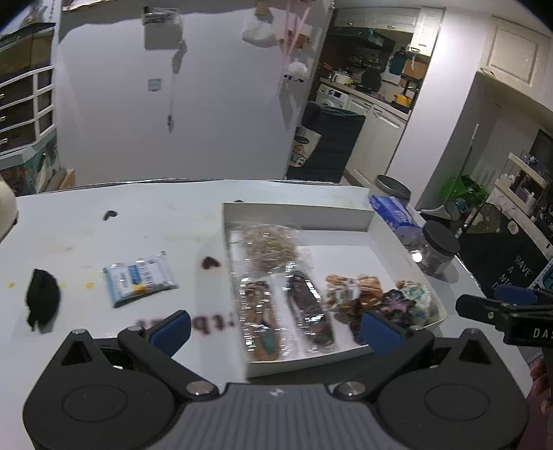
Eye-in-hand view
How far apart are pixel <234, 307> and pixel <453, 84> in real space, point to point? 190.7 centimeters
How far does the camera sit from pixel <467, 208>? 145.9 centimeters
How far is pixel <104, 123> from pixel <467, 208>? 221.7 centimeters
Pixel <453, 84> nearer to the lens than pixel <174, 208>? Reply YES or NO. NO
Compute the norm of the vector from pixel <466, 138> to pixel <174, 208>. 189.7 centimeters
